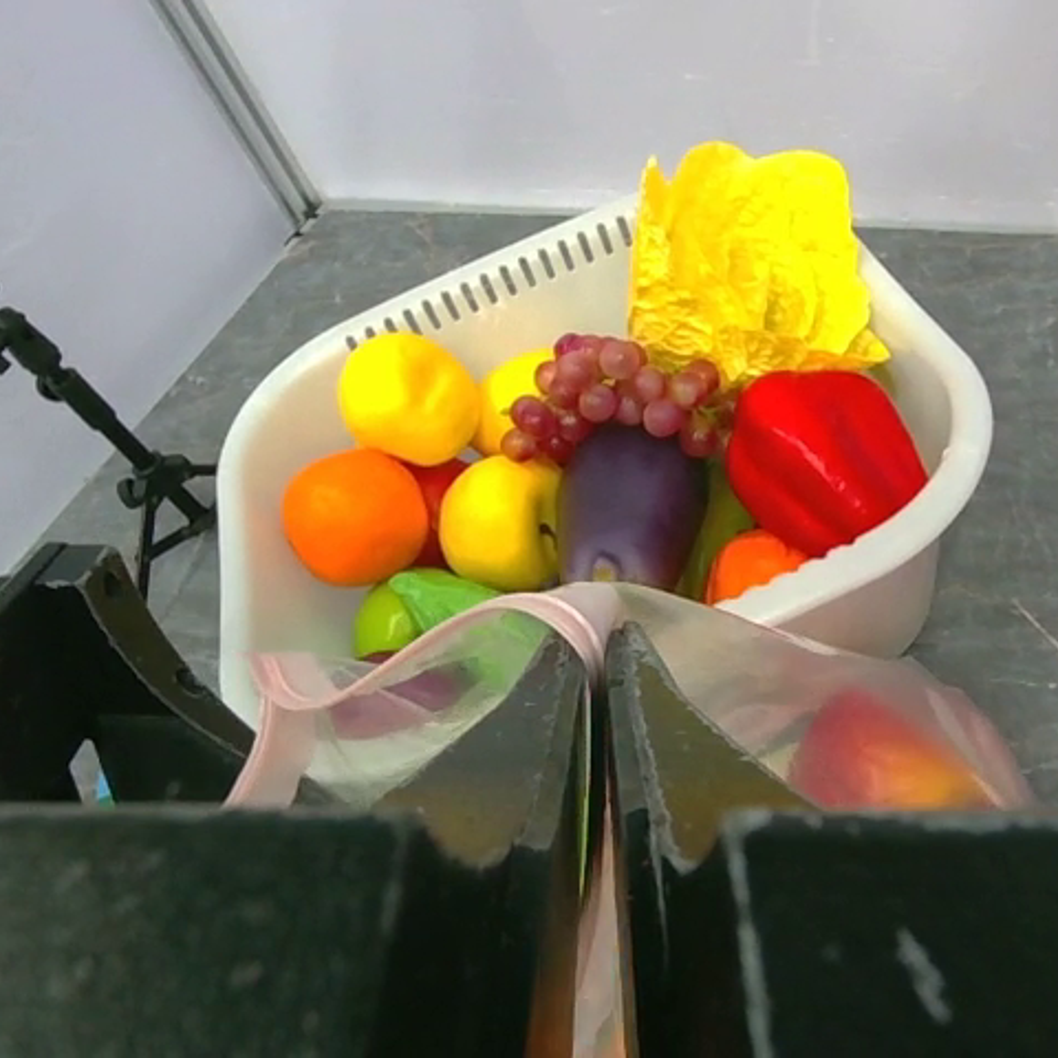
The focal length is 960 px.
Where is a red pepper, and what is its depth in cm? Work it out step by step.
Pixel: (827, 472)
Endpoints: (736, 495), (896, 410)
Size in the image = √((896 - 736)² + (495 - 410)²) = 181 px
Physical size ≈ 7.7 cm
Depth = focal length · physical size / size in the image = 960 · 7.7 / 181 = 40.8 cm
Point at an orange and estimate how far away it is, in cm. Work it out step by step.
Pixel: (353, 512)
Endpoints: (294, 548), (417, 487)
Size in the image = √((417 - 294)² + (548 - 487)²) = 137 px
Physical size ≈ 7.0 cm
Depth = focal length · physical size / size in the image = 960 · 7.0 / 137 = 49.1 cm
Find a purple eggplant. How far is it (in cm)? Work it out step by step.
Pixel: (633, 486)
Endpoints: (558, 499), (703, 512)
Size in the image = √((703 - 558)² + (512 - 499)²) = 146 px
Physical size ≈ 6.9 cm
Depth = focal length · physical size / size in the image = 960 · 6.9 / 146 = 45.4 cm
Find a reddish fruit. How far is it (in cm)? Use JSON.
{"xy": [437, 474], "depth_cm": 52.1}
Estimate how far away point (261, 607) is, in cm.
44.6
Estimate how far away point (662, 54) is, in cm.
68.6
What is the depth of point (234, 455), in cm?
49.6
